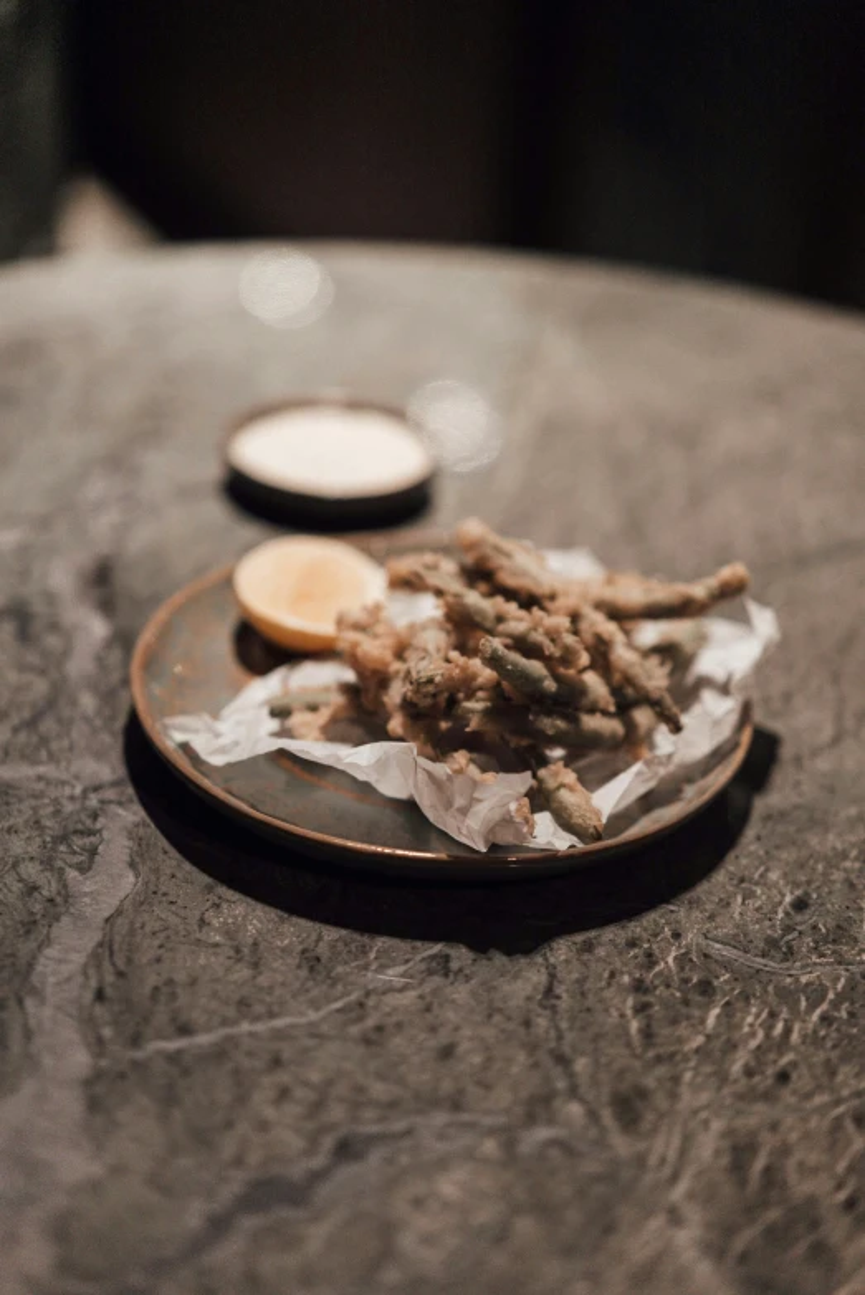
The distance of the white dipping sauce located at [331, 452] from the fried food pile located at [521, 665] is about 11.7 in.
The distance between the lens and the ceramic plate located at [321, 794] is 22.4 in.
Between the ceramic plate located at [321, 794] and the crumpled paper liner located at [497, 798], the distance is 2.4 in.
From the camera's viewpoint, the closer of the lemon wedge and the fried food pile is the fried food pile.
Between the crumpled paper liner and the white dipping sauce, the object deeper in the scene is the white dipping sauce.
